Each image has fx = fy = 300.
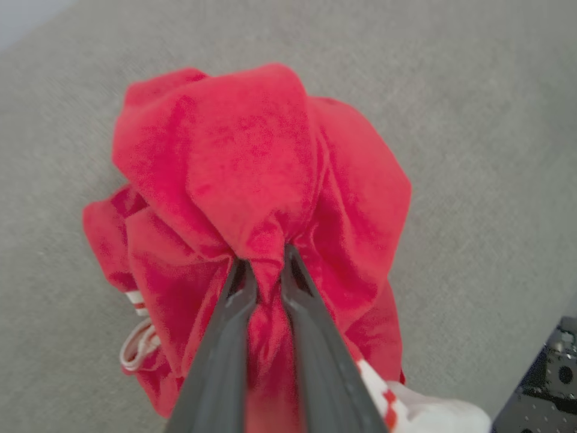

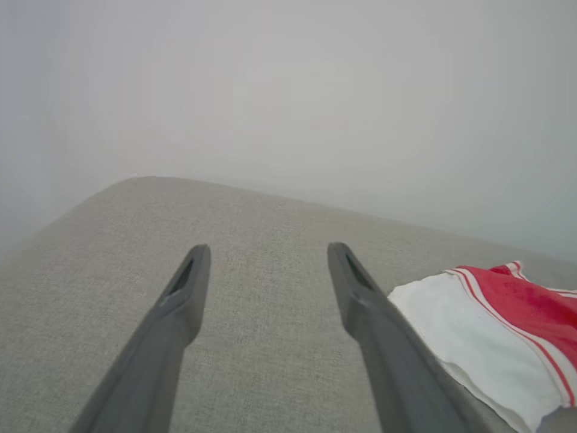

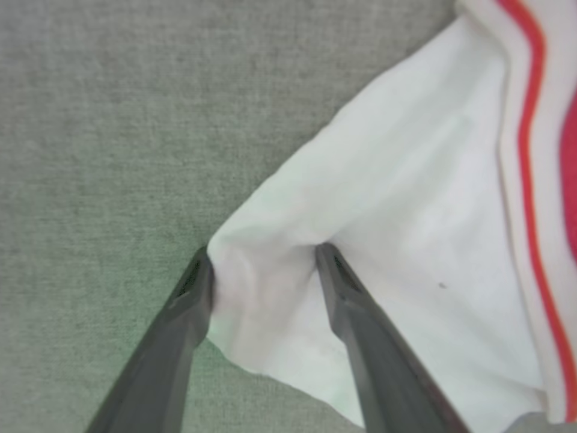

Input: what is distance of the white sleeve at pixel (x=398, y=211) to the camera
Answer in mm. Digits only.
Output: 98
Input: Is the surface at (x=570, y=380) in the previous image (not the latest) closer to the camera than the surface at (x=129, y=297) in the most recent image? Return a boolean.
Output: false
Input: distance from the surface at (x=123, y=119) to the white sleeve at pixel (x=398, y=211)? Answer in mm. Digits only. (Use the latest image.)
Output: 92
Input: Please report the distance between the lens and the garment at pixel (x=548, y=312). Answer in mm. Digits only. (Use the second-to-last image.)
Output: 293
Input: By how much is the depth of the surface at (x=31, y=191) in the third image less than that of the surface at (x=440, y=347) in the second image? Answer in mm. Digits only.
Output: 160
